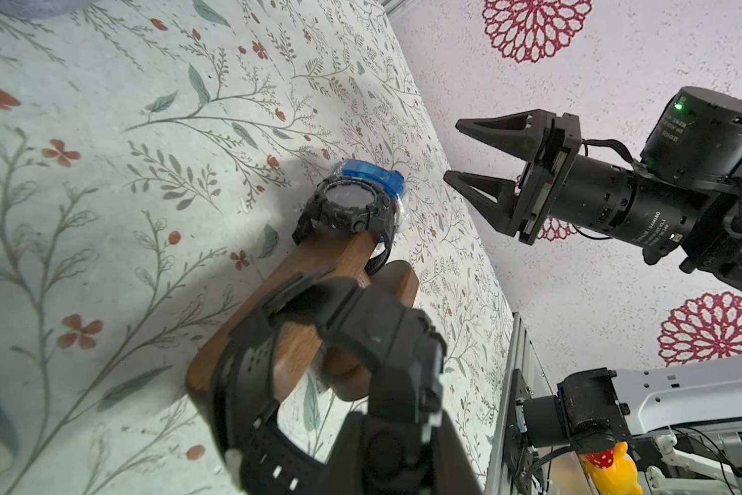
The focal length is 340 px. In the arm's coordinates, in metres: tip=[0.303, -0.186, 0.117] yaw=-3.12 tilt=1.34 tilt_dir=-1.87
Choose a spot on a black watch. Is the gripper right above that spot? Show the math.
Black watch: at (348, 204)
Spot straight below the gripper: (193, 470)
Gap right in the picture ~ 0.021 m
Gap up in the picture ~ 0.140 m
Picture right, in the arm's axes = (cos(yaw), sin(yaw)) = (cos(-3.12), sin(-3.12)) = (-1.000, -0.022)
Picture up, in the arm's axes = (-sin(yaw), cos(yaw)) = (0.022, -1.000)
Move = gap right * picture right + gap up * picture up = 0.021 * (-1.000, -0.022) + 0.140 * (0.022, -1.000) = (-0.018, -0.140) m
New position = tip + move = (0.303, -0.186) + (-0.018, -0.140) = (0.285, -0.326) m
Length of the move = sqrt((-0.018)**2 + (-0.140)**2) = 0.141 m
Lined up (within 0.02 m)? 0.141 >= 0.02, so no
